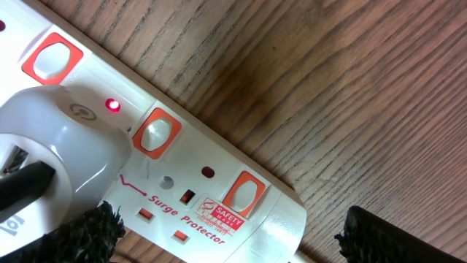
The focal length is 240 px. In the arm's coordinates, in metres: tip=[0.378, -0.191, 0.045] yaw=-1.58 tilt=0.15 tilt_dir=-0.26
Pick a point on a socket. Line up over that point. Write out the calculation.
Socket: at (241, 175)
Going straight down, the gripper lands at: (229, 183)
Error right in the image ≈ 0.006 m
Error up in the image ≈ 0.003 m
Image right, in the arm's axes = (cos(yaw), sin(yaw)) = (cos(-1.58), sin(-1.58)) = (-0.009, -1.000)
Image up, in the arm's axes = (-sin(yaw), cos(yaw)) = (1.000, -0.009)
Move = error right * image right + error up * image up = 0.006 * (-0.009, -1.000) + 0.003 * (1.000, -0.009) = (0.003, -0.006) m
Goal = tip + move = (0.378, -0.191) + (0.003, -0.006) = (0.381, -0.197) m
Distance to move = sqrt(0.003^2 + (-0.006)^2) = 0.007 m
Already lined up (within 0.02 m)? 0.007 < 0.02, so yes
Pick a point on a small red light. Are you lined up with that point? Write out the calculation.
Small red light: at (114, 106)
Going straight down, the gripper lands at: (229, 183)
Error right in the image ≈ -0.054 m
Error up in the image ≈ 0.040 m
Image right, in the arm's axes = (cos(yaw), sin(yaw)) = (cos(-1.58), sin(-1.58)) = (-0.009, -1.000)
Image up, in the arm's axes = (-sin(yaw), cos(yaw)) = (1.000, -0.009)
Move = error right * image right + error up * image up = -0.054 * (-0.009, -1.000) + 0.040 * (1.000, -0.009) = (0.040, 0.054) m
Goal = tip + move = (0.378, -0.191) + (0.040, 0.054) = (0.418, -0.137) m
Distance to move = sqrt(0.040^2 + 0.054^2) = 0.067 m
Lined up (within 0.02 m)? 0.067 >= 0.02, so no
